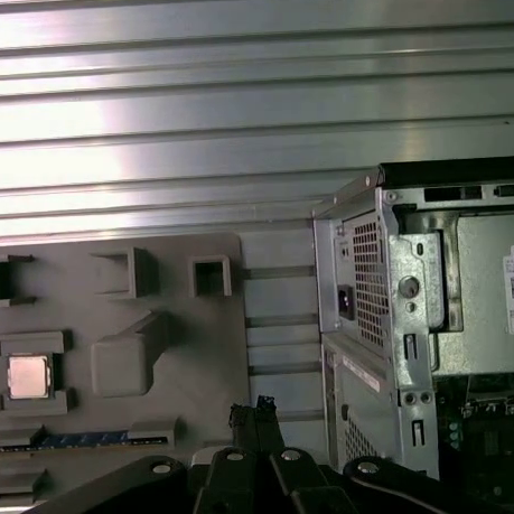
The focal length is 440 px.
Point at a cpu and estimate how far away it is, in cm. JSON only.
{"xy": [28, 375], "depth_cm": 34.8}
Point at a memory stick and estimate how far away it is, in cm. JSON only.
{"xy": [84, 438], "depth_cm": 34.8}
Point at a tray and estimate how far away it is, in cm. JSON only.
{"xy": [185, 347], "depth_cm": 36.3}
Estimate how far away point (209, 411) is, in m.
0.361
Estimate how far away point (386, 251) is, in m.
0.199
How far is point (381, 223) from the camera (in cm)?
20.4
